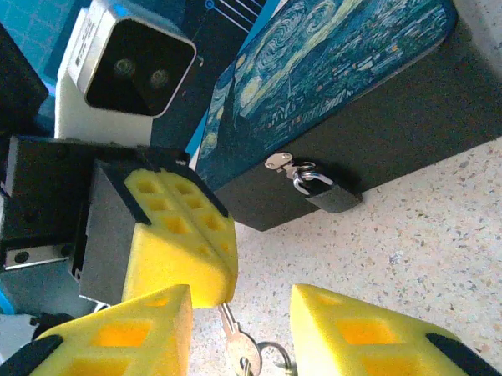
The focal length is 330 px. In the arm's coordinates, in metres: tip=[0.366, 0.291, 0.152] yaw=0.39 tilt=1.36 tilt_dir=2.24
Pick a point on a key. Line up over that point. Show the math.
Key: pixel (240, 347)
Spot straight below the gripper: (473, 375)
Error right in the image ≈ -0.025 m
Error up in the image ≈ -0.004 m
Image right, in the arm's axes = (cos(yaw), sin(yaw)) = (cos(0.39), sin(0.39)) = (0.925, 0.380)
Image up, in the arm's axes = (-sin(yaw), cos(yaw)) = (-0.380, 0.925)
Move = error right × image right + error up × image up = -0.025 × (0.925, 0.380) + (-0.004) × (-0.380, 0.925) = (-0.022, -0.013) m
Target = tip + move = (0.366, 0.291) + (-0.022, -0.013) = (0.344, 0.278) m
Length of the move = √((-0.022)² + (-0.013)²) = 0.026 m
Lined up before the move (within 0.02 m)? 0.026 ≥ 0.02, so no
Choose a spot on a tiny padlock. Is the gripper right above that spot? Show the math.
Tiny padlock: pixel (324, 193)
Spot straight below the gripper: (473, 375)
Error right in the image ≈ -0.031 m
Error up in the image ≈ 0.117 m
Image right, in the arm's axes = (cos(yaw), sin(yaw)) = (cos(0.39), sin(0.39)) = (0.925, 0.380)
Image up, in the arm's axes = (-sin(yaw), cos(yaw)) = (-0.380, 0.925)
Move = error right × image right + error up × image up = -0.031 × (0.925, 0.380) + 0.117 × (-0.380, 0.925) = (-0.073, 0.096) m
Target = tip + move = (0.366, 0.291) + (-0.073, 0.096) = (0.293, 0.387) m
Length of the move = √((-0.073)² + 0.096²) = 0.121 m
Lined up (within 0.02 m)? 0.121 ≥ 0.02, so no
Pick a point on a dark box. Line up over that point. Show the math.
Dark box: pixel (369, 80)
Spot straight below the gripper: (473, 375)
Error right in the image ≈ 0.045 m (as if seen from straight overhead; perspective puts the point's pixel left of the landing spot)
Error up in the image ≈ 0.115 m
Image right, in the arm's axes = (cos(yaw), sin(yaw)) = (cos(0.39), sin(0.39)) = (0.925, 0.380)
Image up, in the arm's axes = (-sin(yaw), cos(yaw)) = (-0.380, 0.925)
Move = error right × image right + error up × image up = 0.045 × (0.925, 0.380) + 0.115 × (-0.380, 0.925) = (-0.002, 0.123) m
Target = tip + move = (0.366, 0.291) + (-0.002, 0.123) = (0.364, 0.414) m
Length of the move = √((-0.002)² + 0.123²) = 0.123 m
Lined up before the move (within 0.02 m)? 0.123 ≥ 0.02, so no
